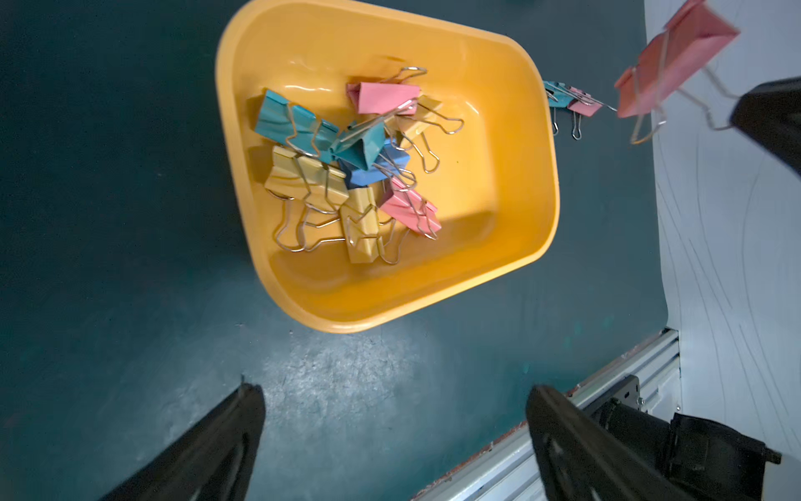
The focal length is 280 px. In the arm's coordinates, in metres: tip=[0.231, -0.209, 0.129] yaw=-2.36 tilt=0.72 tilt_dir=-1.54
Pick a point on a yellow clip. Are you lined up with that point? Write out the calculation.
Yellow clip: pixel (285, 181)
Going straight down, the gripper lands at: (310, 325)
Offset right in the image ≈ -0.021 m
Offset up in the image ≈ 0.088 m
Image right, in the arm's axes = (cos(yaw), sin(yaw)) = (cos(-2.36), sin(-2.36)) = (-0.710, -0.704)
Image up, in the arm's axes = (-sin(yaw), cos(yaw)) = (0.704, -0.710)
Move = offset right * image right + offset up * image up = -0.021 * (-0.710, -0.704) + 0.088 * (0.704, -0.710) = (0.077, -0.048) m
Goal = tip + move = (0.231, -0.209) + (0.077, -0.048) = (0.308, -0.257) m
Distance to move = sqrt(0.077^2 + (-0.048)^2) = 0.091 m
Lined up (within 0.02 m)? 0.091 >= 0.02, so no
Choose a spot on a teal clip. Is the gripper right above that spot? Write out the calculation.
Teal clip: pixel (273, 126)
Going straight down, the gripper lands at: (310, 325)
Offset right in the image ≈ -0.027 m
Offset up in the image ≈ 0.120 m
Image right, in the arm's axes = (cos(yaw), sin(yaw)) = (cos(-2.36), sin(-2.36)) = (-0.710, -0.704)
Image up, in the arm's axes = (-sin(yaw), cos(yaw)) = (0.704, -0.710)
Move = offset right * image right + offset up * image up = -0.027 * (-0.710, -0.704) + 0.120 * (0.704, -0.710) = (0.104, -0.066) m
Goal = tip + move = (0.231, -0.209) + (0.104, -0.066) = (0.335, -0.275) m
Distance to move = sqrt(0.104^2 + (-0.066)^2) = 0.123 m
Lined up (within 0.02 m)? 0.123 >= 0.02, so no
